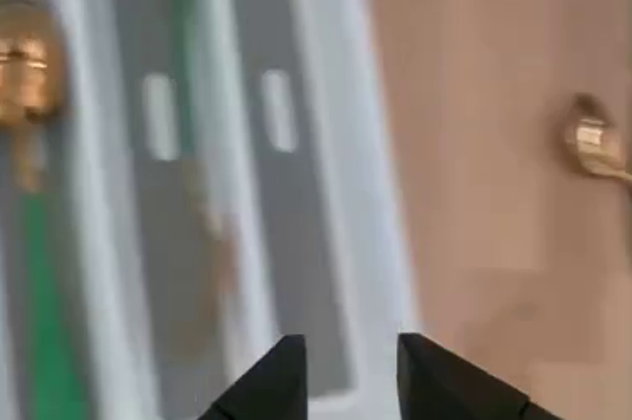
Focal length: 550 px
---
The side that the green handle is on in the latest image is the left.
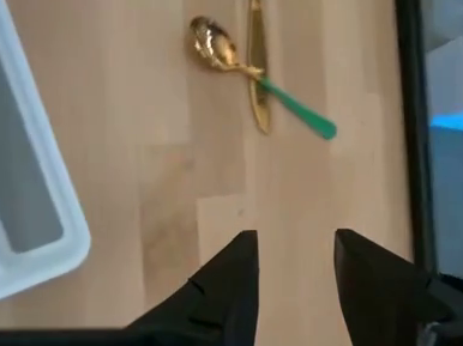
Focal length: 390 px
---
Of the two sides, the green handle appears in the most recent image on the right.
